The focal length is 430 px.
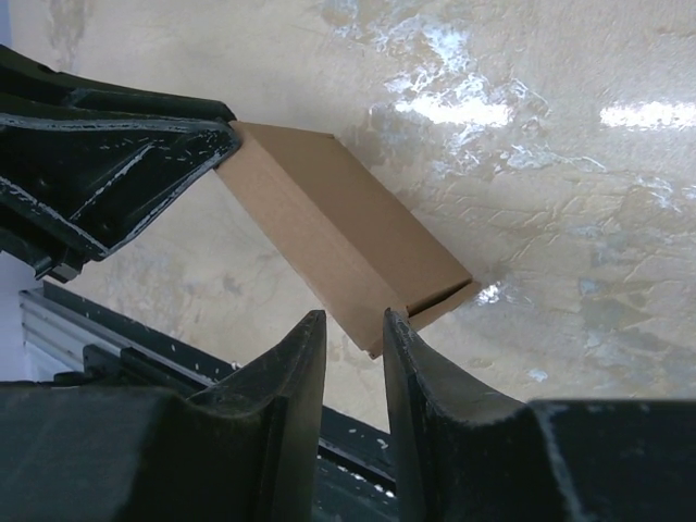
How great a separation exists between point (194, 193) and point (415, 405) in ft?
1.105

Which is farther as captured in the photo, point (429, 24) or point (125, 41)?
point (125, 41)

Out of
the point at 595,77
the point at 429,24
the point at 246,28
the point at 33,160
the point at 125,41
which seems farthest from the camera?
the point at 125,41

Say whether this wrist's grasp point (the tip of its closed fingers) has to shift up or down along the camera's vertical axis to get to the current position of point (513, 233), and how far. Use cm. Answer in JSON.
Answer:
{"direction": "up", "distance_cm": 3.6}

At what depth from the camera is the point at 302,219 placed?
0.606 feet

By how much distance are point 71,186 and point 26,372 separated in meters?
0.602

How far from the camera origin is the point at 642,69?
0.181 meters

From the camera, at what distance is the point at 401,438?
0.289 ft

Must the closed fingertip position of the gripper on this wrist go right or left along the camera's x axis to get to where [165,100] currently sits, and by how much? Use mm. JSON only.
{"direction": "left", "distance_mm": 86}

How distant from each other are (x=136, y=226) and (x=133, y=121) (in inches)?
1.85

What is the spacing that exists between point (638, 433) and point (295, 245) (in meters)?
0.161

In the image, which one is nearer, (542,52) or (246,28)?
(542,52)

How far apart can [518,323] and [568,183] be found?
0.076 metres

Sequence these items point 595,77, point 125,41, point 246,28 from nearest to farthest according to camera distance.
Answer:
point 595,77, point 246,28, point 125,41

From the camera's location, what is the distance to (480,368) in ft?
0.796

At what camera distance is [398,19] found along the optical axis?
23.9cm

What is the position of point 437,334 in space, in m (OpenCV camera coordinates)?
(0.048, 0.040, 0.255)

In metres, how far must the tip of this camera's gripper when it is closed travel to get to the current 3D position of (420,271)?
0.059

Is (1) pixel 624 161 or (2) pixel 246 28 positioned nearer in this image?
(1) pixel 624 161

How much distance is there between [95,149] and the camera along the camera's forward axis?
177 mm

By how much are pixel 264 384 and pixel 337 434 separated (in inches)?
9.80

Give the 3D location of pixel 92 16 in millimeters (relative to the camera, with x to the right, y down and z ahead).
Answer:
(-256, -243, 410)

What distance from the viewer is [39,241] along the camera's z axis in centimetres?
18.5

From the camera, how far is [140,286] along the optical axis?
431 mm

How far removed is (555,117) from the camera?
202 millimetres

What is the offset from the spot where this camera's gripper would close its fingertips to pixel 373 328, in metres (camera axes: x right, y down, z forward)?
(0.008, 0.006, 0.018)

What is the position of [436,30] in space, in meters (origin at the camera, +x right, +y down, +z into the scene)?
(0.043, -0.127, 0.228)
